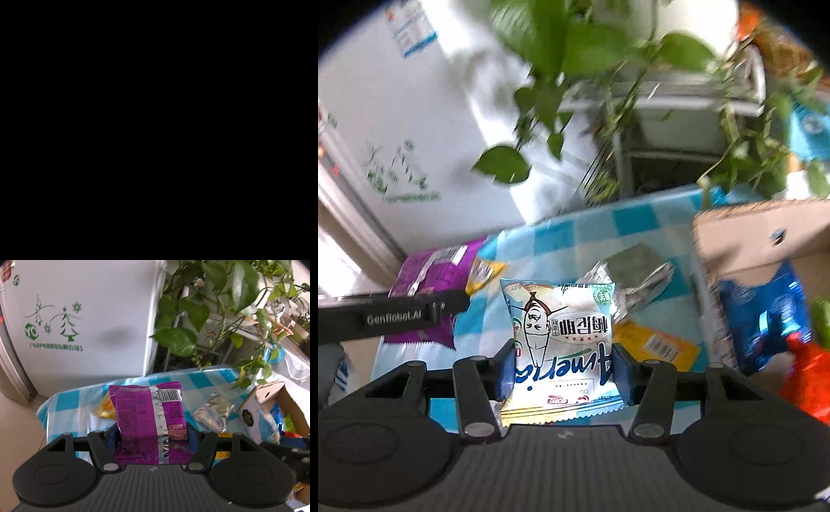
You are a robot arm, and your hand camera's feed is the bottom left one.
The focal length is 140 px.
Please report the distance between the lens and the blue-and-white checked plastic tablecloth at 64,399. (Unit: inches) Roughly 10.8 in
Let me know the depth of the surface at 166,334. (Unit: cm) Roughly 20.4 cm
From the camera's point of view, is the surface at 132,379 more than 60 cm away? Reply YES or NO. NO
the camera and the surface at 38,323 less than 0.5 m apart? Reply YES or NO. YES
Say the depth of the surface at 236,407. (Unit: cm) Roughly 31.1 cm
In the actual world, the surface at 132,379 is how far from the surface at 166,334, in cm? Roughly 15.7 cm
